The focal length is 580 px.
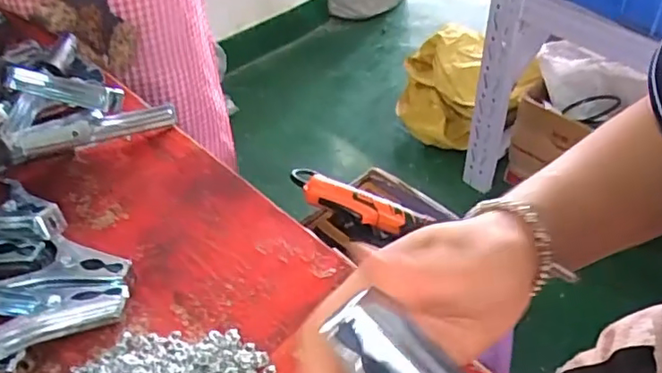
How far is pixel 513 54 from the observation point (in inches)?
52.71

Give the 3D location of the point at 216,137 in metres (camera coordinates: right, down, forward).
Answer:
(-0.167, -0.071, 0.868)

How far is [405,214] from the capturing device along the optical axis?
775 mm

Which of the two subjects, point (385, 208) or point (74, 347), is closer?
point (74, 347)

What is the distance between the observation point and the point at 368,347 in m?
0.190

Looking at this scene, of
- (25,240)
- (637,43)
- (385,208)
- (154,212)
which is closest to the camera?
(25,240)

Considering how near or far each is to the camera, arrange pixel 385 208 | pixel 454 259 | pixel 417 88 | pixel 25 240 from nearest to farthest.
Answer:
pixel 454 259 < pixel 25 240 < pixel 385 208 < pixel 417 88

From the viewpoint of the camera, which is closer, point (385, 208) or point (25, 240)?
point (25, 240)

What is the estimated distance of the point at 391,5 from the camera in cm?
252.4

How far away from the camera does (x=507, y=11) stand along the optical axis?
49.41 inches

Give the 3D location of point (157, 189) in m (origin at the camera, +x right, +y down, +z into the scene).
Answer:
(-0.145, 0.003, 0.501)

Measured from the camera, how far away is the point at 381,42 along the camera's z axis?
2325mm

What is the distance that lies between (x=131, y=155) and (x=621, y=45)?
1.055 metres

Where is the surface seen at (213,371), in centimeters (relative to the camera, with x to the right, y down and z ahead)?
(-7.1, 11.2, 35.5)

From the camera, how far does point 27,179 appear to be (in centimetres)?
50.8

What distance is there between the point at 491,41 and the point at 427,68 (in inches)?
20.46

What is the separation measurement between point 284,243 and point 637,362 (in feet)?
0.853

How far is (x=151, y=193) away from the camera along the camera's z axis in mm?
496

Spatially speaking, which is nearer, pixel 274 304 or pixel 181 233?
pixel 274 304

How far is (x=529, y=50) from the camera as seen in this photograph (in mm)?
1354

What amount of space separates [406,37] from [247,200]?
1.956 metres

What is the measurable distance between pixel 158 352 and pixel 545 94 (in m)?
1.333

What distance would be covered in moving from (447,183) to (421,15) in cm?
111.2
